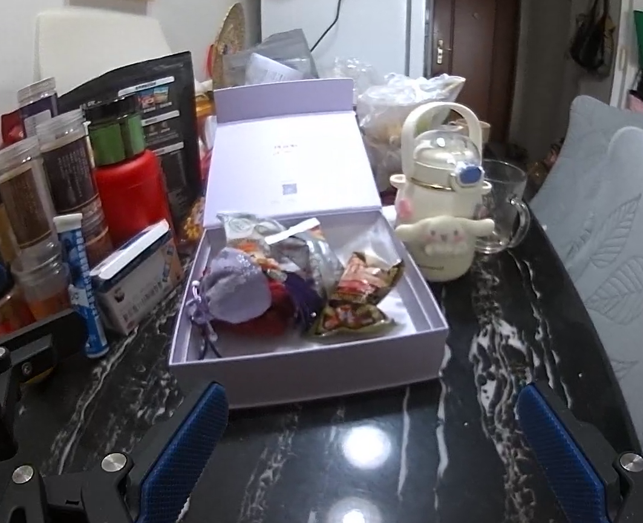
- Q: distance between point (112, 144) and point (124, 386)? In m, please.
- 0.267 meters.
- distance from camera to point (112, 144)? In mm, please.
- 375 millimeters.
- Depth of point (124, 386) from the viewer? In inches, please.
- 12.3 inches.
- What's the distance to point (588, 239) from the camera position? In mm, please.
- 477 millimeters.
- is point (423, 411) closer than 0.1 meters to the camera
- Nope.
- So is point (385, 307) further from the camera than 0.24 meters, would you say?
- Yep.
